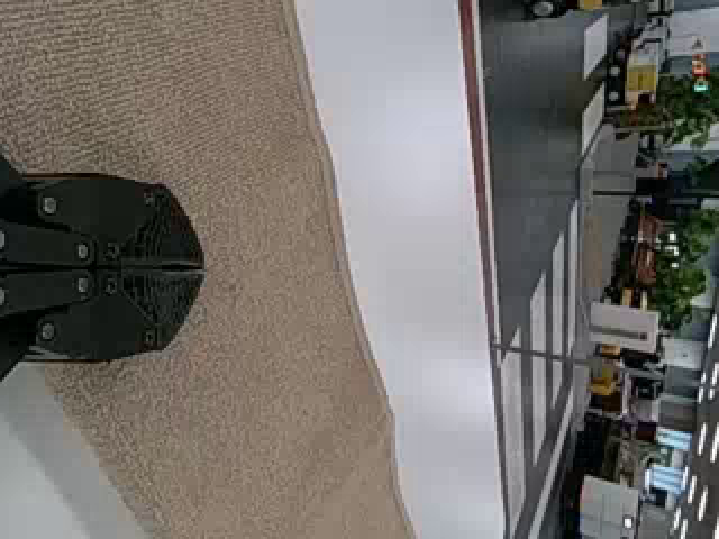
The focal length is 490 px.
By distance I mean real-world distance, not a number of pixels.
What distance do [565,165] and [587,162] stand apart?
1199mm

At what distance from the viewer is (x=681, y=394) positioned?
722.6cm

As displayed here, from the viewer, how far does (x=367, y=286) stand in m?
0.326

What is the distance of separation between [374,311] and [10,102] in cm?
23.6

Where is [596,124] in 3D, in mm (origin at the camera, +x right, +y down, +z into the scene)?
(2919, -1787, 5947)

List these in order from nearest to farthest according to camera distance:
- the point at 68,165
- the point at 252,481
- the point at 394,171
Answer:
1. the point at 68,165
2. the point at 252,481
3. the point at 394,171

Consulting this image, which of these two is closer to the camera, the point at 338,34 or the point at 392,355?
the point at 338,34

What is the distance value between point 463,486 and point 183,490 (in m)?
0.402

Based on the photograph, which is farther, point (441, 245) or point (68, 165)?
point (441, 245)

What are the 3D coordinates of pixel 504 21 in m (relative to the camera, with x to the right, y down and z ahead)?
(0.840, -1.440, 2.795)

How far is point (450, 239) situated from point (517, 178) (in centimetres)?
305.3

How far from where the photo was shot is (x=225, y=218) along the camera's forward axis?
22.5 cm

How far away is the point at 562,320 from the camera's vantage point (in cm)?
501.0

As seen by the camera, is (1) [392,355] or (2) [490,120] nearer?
(1) [392,355]

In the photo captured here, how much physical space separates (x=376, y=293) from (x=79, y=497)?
205 millimetres

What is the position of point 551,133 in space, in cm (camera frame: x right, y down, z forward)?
(159.0, -112.6, 400.6)

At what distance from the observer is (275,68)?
23.6 centimetres

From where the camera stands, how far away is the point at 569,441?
6357mm

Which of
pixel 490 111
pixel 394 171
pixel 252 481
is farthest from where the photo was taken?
pixel 490 111

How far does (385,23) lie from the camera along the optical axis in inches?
11.97

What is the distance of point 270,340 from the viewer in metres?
0.260

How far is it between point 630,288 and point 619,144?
6.867 ft

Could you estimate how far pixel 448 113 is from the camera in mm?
390
